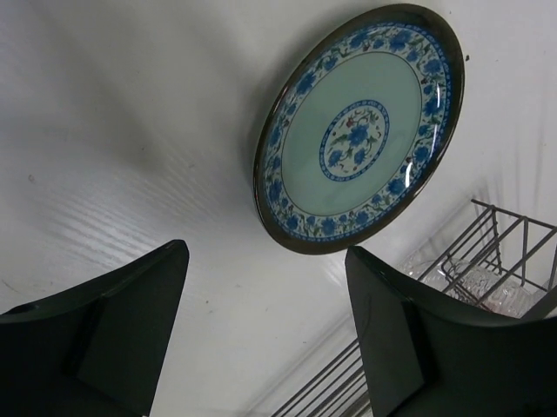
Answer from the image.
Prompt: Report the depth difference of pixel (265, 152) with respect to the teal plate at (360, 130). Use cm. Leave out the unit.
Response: -3.5

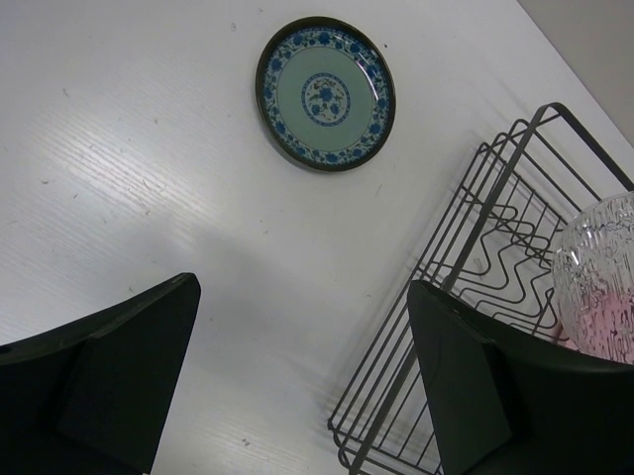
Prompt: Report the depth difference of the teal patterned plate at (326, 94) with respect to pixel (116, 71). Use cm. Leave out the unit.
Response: 6.8

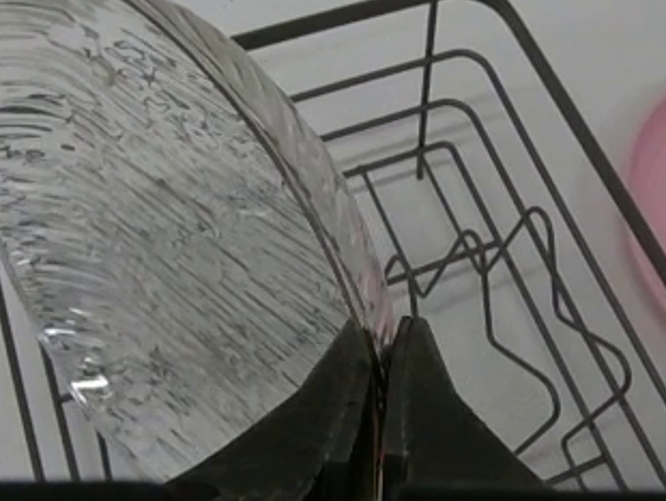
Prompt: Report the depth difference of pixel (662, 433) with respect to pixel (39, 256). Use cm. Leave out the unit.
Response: 15.9

